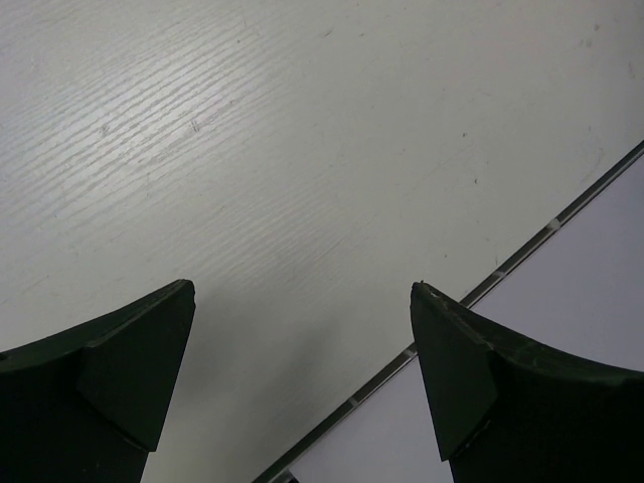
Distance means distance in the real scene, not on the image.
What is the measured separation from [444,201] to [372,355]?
4.78 inches

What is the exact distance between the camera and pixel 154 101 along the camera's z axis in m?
0.222

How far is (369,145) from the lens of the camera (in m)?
0.264

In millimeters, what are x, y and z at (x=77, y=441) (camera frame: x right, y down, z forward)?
(-48, 40, 79)

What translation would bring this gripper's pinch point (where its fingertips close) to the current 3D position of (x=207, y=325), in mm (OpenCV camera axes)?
(-60, 32, 91)

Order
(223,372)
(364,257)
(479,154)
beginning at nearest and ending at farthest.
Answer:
(223,372) → (364,257) → (479,154)

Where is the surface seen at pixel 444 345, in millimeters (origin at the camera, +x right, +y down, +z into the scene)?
(36, 28, 109)

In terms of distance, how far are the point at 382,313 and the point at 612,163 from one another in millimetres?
245

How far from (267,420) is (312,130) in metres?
0.190

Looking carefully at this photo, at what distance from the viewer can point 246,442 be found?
25.3cm

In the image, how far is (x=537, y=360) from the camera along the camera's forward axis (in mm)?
75

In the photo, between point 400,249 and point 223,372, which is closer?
point 223,372

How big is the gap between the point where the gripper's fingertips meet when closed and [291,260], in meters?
0.105

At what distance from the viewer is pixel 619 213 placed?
0.338 meters

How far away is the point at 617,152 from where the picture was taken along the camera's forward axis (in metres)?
0.335

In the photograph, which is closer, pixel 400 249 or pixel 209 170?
pixel 209 170

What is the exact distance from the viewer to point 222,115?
23.4 centimetres

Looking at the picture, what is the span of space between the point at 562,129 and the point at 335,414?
283 mm

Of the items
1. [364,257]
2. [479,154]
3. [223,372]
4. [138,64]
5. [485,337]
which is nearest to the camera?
[485,337]

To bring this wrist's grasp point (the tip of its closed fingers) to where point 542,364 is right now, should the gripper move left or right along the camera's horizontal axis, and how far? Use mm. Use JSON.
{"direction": "right", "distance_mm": 47}

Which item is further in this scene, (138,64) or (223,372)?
(223,372)

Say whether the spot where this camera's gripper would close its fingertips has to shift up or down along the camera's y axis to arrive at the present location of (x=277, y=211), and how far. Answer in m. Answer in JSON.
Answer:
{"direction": "up", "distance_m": 0.038}

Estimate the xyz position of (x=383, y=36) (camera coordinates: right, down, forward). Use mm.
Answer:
(46, -139, 262)

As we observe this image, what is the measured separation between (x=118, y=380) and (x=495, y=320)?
284 mm

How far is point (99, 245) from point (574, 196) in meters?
0.353

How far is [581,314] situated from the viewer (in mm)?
333

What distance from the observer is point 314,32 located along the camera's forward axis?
0.812 ft
